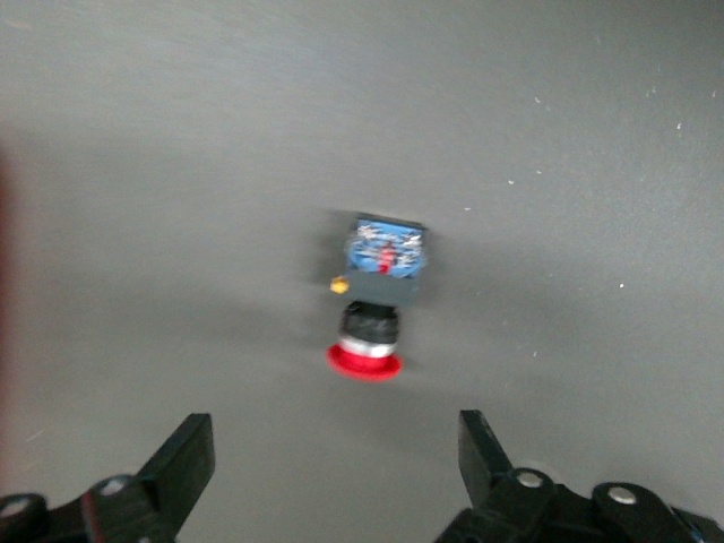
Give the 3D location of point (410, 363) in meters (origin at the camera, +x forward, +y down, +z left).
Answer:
(0.247, 0.049, -0.025)

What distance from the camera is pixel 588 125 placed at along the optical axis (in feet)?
0.70

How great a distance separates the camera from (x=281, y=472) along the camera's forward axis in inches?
10.50

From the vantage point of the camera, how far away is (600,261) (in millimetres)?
230

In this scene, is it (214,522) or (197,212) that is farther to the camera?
(214,522)

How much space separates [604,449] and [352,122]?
0.24 meters

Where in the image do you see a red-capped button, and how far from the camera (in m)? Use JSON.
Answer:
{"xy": [378, 299], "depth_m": 0.206}

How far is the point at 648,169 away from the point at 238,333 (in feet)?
0.76

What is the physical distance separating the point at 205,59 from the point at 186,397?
7.17 inches

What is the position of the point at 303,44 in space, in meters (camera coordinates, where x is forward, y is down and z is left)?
(0.204, -0.108, 0.029)

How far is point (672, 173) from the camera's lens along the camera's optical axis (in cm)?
21.8

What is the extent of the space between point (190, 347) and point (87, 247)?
7.6 cm

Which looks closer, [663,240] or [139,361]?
[663,240]

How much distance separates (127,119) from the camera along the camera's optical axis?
21.3cm

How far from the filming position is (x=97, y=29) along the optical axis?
20.3 cm

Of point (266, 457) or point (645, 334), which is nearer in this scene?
point (645, 334)

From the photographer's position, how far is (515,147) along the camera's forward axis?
8.47 inches

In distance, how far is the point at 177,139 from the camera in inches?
8.50
